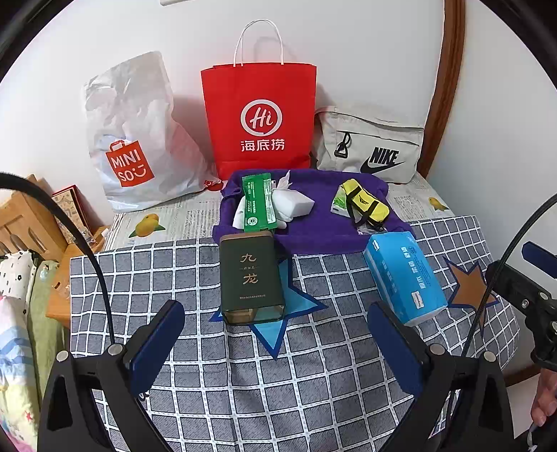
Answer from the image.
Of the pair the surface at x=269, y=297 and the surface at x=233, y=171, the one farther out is the surface at x=233, y=171.
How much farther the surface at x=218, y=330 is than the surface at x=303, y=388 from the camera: 5.0 centimetres.
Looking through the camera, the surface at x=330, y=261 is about 36.7 centimetres away.
